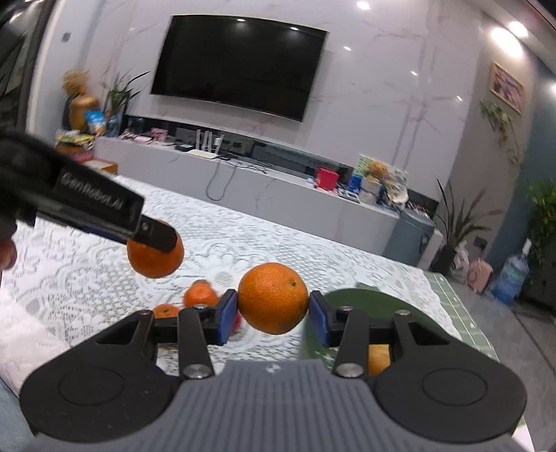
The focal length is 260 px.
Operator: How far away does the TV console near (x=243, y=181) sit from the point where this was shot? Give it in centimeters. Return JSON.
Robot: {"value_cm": 164.3}
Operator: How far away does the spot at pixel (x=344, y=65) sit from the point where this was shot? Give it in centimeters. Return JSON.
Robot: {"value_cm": 148.4}
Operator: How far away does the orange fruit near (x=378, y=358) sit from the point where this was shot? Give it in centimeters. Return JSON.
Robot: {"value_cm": 23.1}
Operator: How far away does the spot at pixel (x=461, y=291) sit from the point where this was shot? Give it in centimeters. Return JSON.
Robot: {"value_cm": 154.7}
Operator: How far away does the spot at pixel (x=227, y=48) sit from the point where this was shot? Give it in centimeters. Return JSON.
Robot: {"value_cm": 146.3}
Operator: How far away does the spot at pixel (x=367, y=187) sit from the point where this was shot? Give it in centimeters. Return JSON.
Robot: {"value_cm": 169.1}
